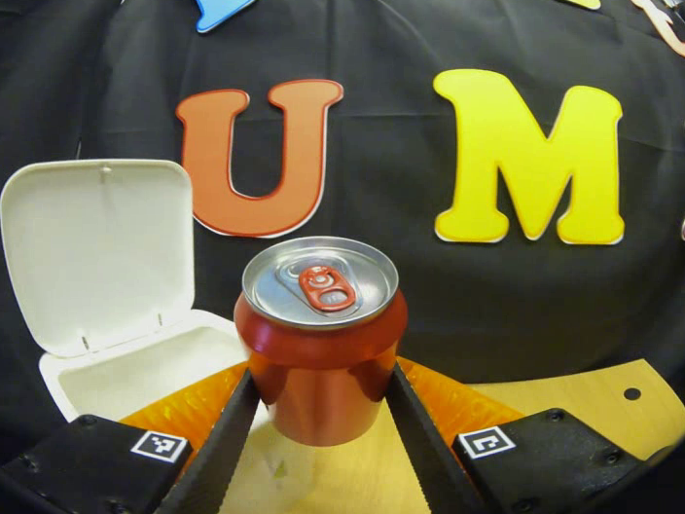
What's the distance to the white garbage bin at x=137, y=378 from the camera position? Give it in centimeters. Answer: roughly 24.8 cm
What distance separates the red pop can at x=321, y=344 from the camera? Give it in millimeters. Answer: roughly 93 mm
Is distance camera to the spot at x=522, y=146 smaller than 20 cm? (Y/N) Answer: N
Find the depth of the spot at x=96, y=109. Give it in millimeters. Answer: roughly 466 mm
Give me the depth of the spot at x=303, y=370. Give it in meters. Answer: roughly 0.095 m
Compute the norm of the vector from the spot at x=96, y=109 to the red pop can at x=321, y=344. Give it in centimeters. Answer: roughly 78.1 cm
